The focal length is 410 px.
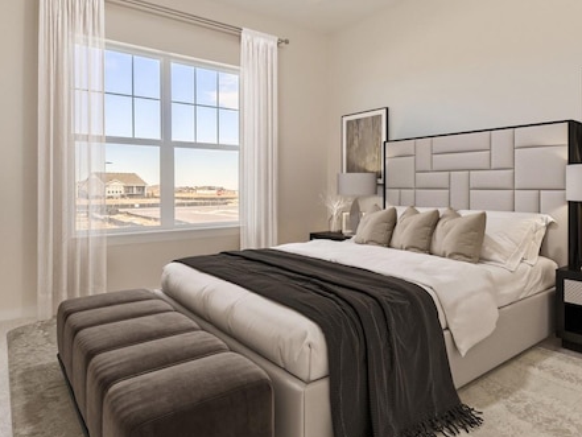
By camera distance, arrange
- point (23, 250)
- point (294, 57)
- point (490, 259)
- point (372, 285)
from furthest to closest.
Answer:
1. point (294, 57)
2. point (23, 250)
3. point (490, 259)
4. point (372, 285)

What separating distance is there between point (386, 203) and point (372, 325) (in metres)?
2.79

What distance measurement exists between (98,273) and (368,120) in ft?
10.9

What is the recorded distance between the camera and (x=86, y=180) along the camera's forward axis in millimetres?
3615

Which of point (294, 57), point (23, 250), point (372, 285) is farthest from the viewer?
point (294, 57)

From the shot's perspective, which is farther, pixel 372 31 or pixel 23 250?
pixel 372 31

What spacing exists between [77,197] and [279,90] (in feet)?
8.61

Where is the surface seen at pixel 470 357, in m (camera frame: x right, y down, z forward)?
(0.99, 0.75, 2.35)

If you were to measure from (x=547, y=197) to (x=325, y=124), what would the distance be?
2971 millimetres

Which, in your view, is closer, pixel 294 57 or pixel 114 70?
pixel 114 70

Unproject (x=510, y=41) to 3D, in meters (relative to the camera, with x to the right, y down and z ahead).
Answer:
(1.94, -1.57, 3.50)

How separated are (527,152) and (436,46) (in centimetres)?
156

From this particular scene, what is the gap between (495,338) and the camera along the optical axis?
251 cm

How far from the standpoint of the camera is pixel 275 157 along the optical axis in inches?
189

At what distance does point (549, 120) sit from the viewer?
10.8 ft

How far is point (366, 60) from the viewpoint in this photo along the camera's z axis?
15.9 ft

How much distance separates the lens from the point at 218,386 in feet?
4.95

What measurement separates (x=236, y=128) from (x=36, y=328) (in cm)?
279

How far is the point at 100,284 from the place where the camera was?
148 inches

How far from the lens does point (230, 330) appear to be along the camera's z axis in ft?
7.01

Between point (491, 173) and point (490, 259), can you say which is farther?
point (491, 173)

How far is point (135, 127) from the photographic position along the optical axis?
408 centimetres

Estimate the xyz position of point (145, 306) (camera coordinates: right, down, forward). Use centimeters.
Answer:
(-81, 48, 233)
